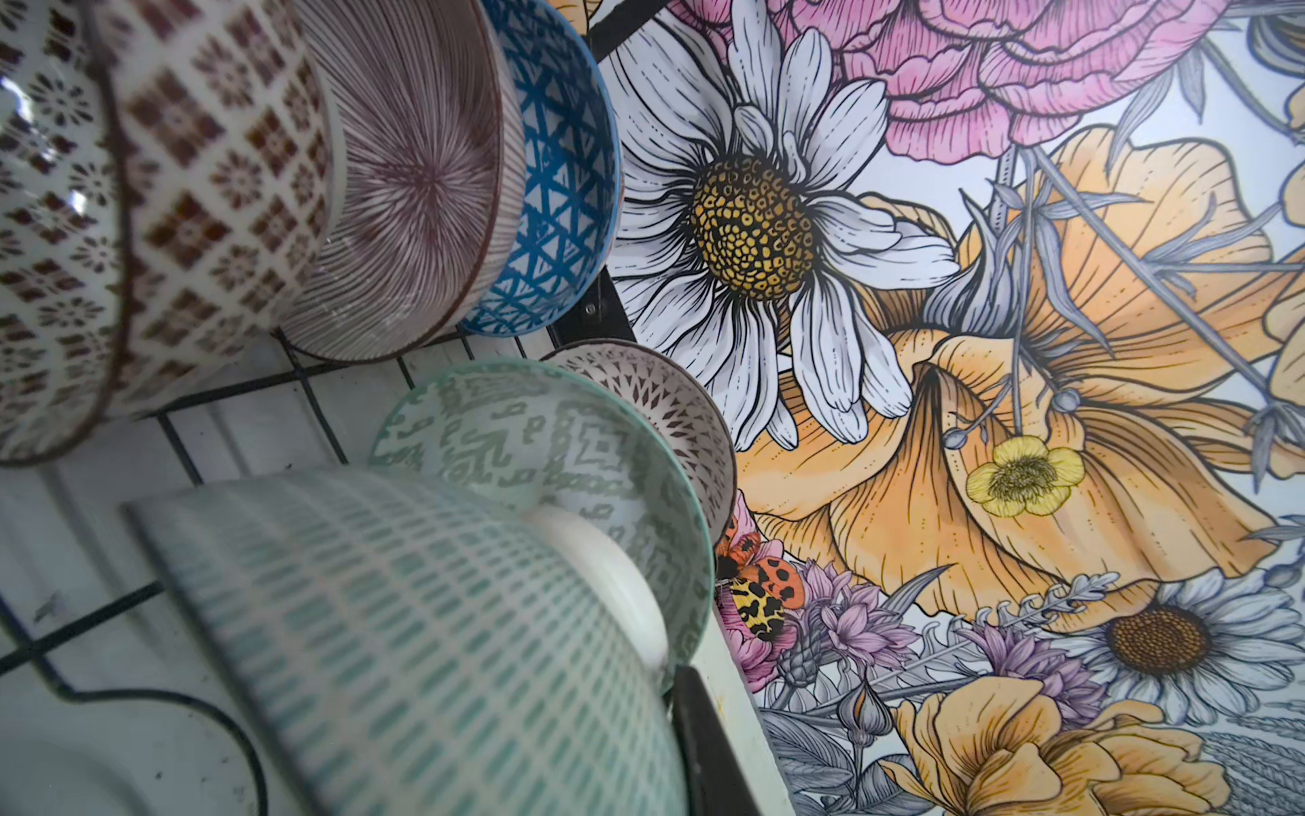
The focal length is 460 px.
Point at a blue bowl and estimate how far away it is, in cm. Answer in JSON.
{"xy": [568, 120], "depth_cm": 17.4}
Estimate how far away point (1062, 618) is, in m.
0.340
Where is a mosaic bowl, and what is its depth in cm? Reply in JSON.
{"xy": [514, 429], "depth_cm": 17.6}
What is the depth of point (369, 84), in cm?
15.3
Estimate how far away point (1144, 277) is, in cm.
26.7
